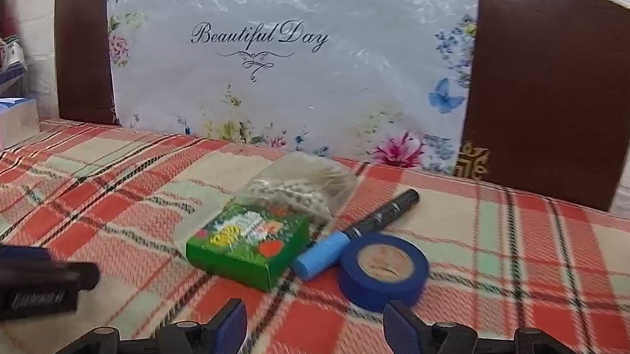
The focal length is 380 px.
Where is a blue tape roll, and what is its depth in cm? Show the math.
Pixel: (382, 268)
Edge pixels: (340, 259), (423, 287)
Span in pixels = √((423 - 340)² + (287 - 259)²) = 88 px
True span ≈ 5.2 cm
Depth = focal length · true span / span in pixels = 380 · 5.2 / 88 = 22.5 cm
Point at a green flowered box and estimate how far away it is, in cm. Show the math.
Pixel: (249, 245)
Edge pixels: (194, 235), (296, 255)
Span in pixels = √((296 - 194)² + (255 - 235)²) = 104 px
True span ≈ 6.5 cm
Depth = focal length · true span / span in pixels = 380 · 6.5 / 104 = 23.8 cm
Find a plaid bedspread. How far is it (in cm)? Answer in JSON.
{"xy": [110, 196], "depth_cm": 29.7}
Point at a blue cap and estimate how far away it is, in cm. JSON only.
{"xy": [325, 252], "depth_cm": 23.4}
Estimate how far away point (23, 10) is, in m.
0.456
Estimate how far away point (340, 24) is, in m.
0.339
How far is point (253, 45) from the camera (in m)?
0.372
